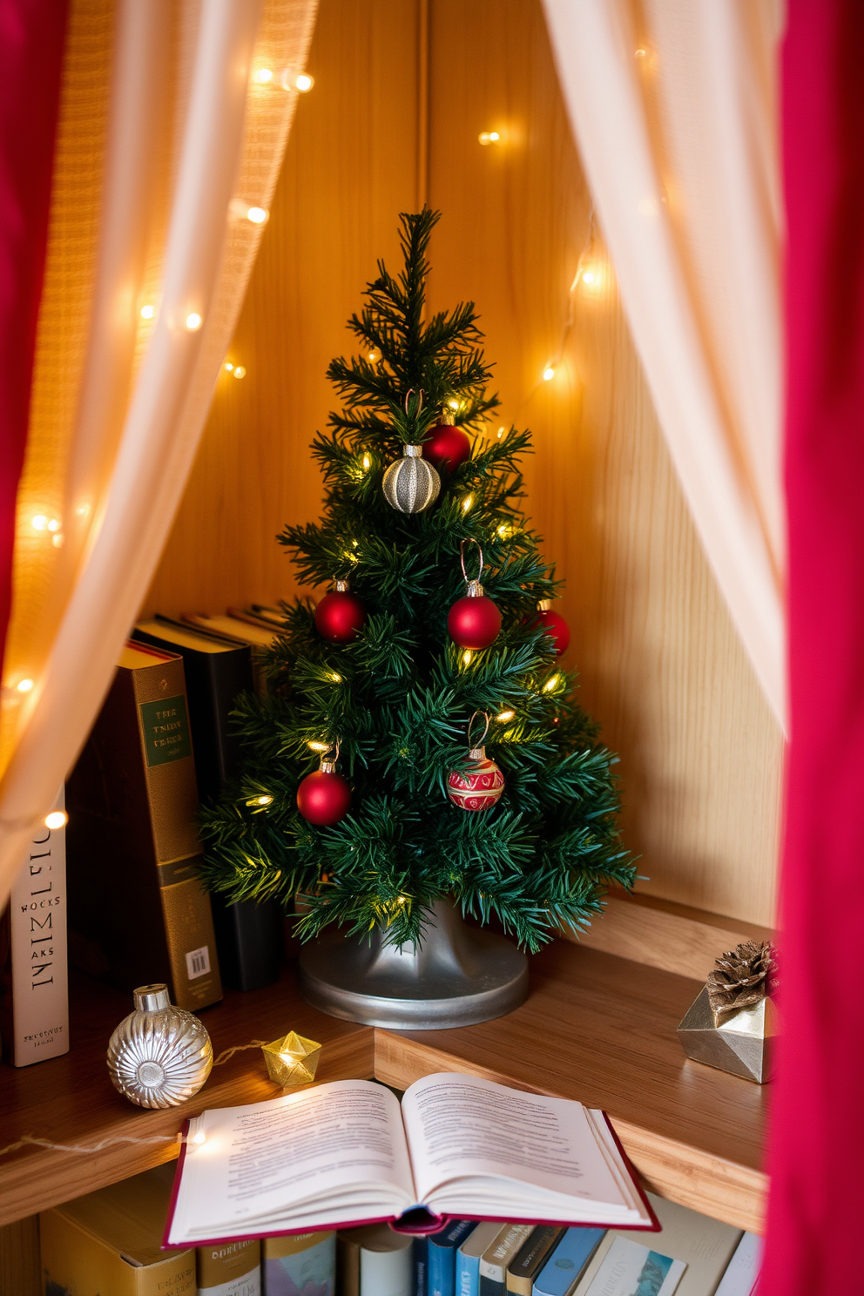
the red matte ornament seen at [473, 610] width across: 3.3 cm
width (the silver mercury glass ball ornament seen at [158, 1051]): 6.4 cm
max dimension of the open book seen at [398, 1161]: 26.5 cm
